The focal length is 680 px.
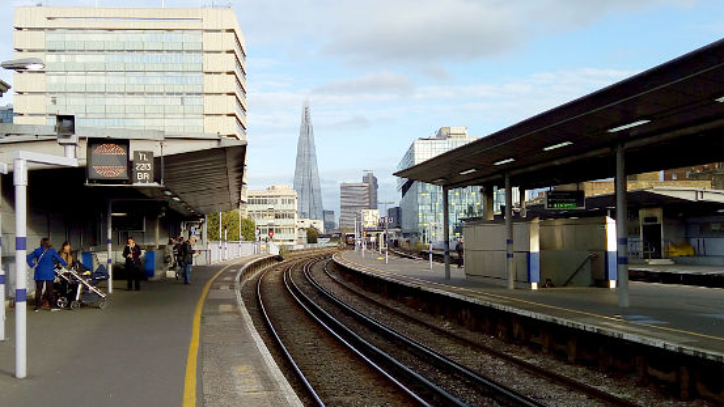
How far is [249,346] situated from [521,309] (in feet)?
19.3

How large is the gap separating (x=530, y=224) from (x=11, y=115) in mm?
26620

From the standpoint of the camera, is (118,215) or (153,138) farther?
(118,215)

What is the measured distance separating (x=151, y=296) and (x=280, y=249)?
192ft

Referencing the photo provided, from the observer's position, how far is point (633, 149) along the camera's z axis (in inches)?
595

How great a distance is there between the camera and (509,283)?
20.5 metres

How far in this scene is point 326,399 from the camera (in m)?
9.35

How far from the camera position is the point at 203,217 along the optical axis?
47916 mm

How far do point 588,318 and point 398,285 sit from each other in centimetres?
1232

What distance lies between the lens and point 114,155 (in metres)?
13.9

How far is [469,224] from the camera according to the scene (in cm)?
2390

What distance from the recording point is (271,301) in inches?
968

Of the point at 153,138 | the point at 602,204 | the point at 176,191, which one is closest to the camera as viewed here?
the point at 153,138

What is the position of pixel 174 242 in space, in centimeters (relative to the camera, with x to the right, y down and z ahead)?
(-864, 182, 3141)

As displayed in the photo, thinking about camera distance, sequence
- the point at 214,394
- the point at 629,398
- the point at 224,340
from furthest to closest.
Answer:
1. the point at 224,340
2. the point at 629,398
3. the point at 214,394

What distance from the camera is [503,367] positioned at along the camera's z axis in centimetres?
1164

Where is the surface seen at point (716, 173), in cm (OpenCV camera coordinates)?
(2953, -249, 5737)

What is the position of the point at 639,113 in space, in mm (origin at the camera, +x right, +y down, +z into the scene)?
(4643, -1509, 11534)

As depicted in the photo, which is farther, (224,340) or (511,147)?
(511,147)

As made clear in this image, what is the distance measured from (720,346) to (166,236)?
32434 mm

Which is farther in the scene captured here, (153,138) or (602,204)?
(602,204)

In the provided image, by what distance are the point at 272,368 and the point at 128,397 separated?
7.31ft

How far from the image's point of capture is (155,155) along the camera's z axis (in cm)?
1469
